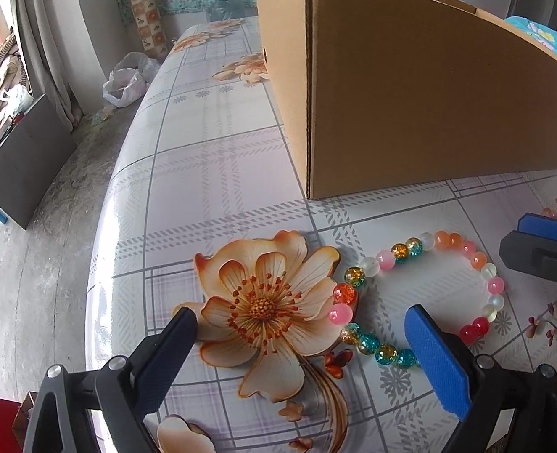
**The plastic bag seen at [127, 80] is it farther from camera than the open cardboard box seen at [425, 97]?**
yes

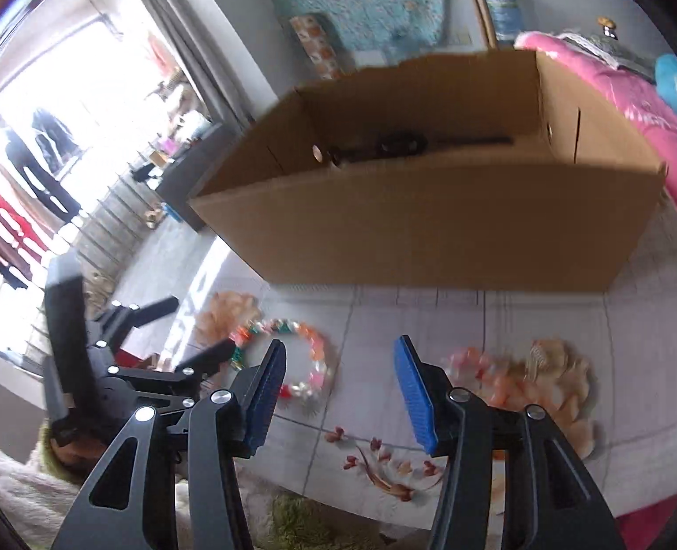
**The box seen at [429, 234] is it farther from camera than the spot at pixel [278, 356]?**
yes

